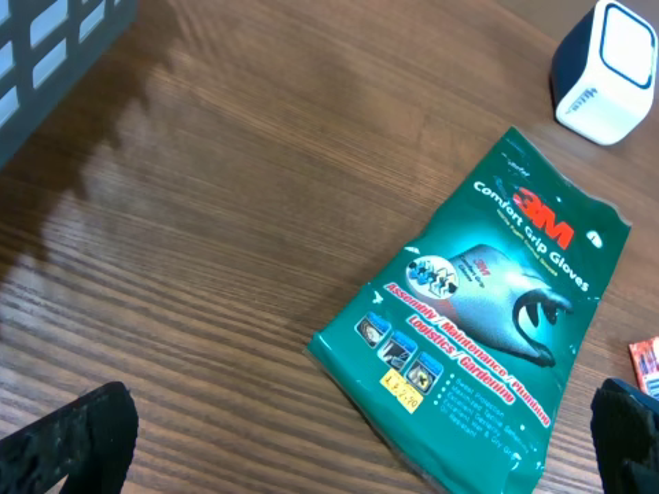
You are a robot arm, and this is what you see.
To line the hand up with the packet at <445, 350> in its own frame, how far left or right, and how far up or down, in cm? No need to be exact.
right: 4 cm, then down: 8 cm
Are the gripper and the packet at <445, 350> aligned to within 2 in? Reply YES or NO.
NO
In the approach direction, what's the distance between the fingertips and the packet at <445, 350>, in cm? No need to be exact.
12 cm
